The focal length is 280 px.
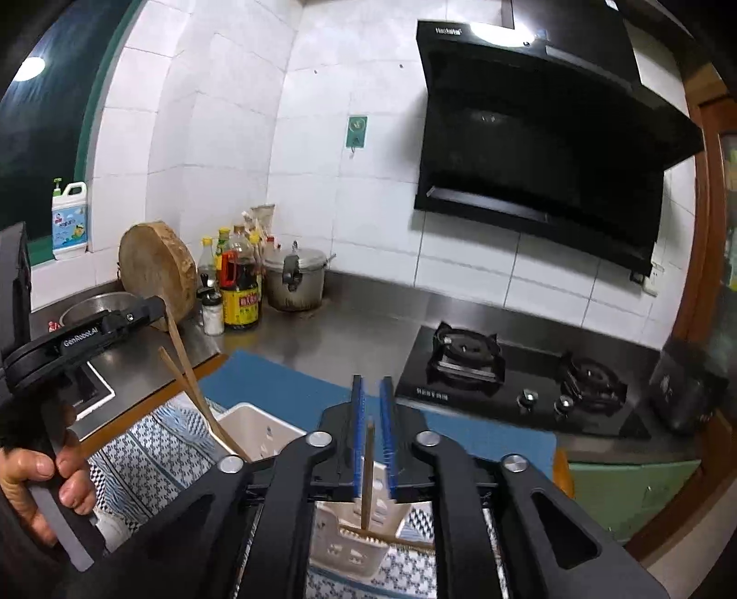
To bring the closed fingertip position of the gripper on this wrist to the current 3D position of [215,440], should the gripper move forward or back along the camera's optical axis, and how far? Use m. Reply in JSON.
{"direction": "forward", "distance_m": 0.087}

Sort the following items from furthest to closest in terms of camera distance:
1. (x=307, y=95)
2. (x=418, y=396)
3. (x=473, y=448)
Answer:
(x=307, y=95), (x=418, y=396), (x=473, y=448)

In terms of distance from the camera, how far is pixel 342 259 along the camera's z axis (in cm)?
104.8

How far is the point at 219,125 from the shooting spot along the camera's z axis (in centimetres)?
68.9

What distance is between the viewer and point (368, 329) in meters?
0.895

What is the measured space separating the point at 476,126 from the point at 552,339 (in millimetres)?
761

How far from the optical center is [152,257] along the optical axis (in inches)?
23.23

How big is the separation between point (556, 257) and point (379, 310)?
0.669m

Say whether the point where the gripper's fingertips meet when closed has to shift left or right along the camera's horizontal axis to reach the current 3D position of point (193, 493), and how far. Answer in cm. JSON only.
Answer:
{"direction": "left", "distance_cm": 4.6}

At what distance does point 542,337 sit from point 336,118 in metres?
1.098

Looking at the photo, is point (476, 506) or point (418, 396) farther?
point (418, 396)

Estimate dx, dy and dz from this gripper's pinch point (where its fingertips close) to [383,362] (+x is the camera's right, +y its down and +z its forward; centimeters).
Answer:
(4.0, 8.8, 58.8)

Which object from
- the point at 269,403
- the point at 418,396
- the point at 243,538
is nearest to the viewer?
the point at 243,538

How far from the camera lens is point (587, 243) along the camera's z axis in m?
0.698

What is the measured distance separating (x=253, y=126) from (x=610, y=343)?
5.185 ft

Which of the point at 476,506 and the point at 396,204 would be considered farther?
the point at 396,204

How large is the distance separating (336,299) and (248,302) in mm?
386

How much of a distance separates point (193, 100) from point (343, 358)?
91.3 cm

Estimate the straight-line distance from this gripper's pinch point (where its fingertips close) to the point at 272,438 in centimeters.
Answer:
19.2

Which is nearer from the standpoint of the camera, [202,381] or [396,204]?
[202,381]

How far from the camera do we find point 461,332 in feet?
2.651

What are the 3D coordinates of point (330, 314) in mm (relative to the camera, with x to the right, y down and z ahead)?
(-124, 2, 962)

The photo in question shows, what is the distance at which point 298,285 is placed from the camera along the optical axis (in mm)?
801

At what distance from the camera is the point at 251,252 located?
74.5 centimetres

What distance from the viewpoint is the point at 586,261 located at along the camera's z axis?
29.84 inches

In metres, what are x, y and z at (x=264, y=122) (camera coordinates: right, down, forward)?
(-0.410, -0.758, 0.883)

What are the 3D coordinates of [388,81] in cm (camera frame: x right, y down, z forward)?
(7.6, -84.2, 77.0)
